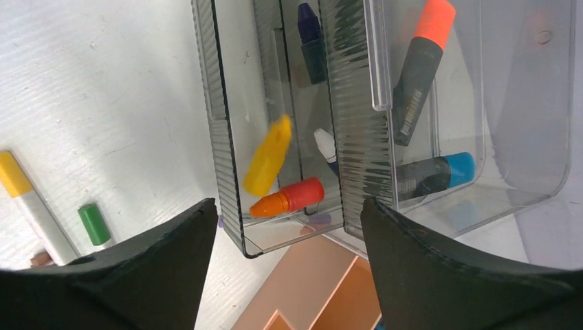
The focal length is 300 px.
Q1. Between the green marker seen at (x=95, y=227) and the yellow marker seen at (x=270, y=152), which would max() with key set to pixel x return, the yellow marker seen at (x=270, y=152) or the green marker seen at (x=95, y=227)?
A1. the yellow marker

Q2. Measured horizontally, which is nearer the right border of the photo: the yellow marker seen at (x=270, y=152) or the green marker seen at (x=95, y=227)?
A2. the yellow marker

